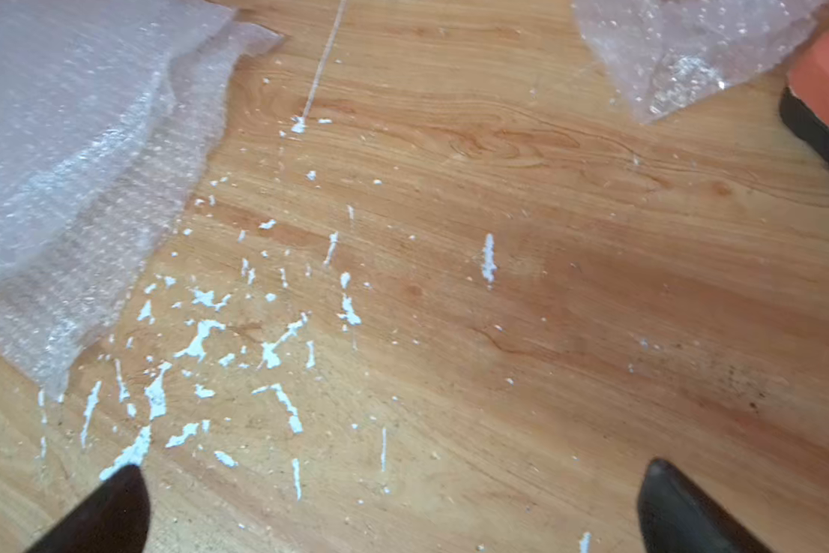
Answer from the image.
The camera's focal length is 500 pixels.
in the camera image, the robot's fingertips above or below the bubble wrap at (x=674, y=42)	below
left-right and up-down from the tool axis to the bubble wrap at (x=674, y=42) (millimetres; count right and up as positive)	(138, 42)
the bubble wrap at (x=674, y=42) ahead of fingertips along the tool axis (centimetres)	20.0
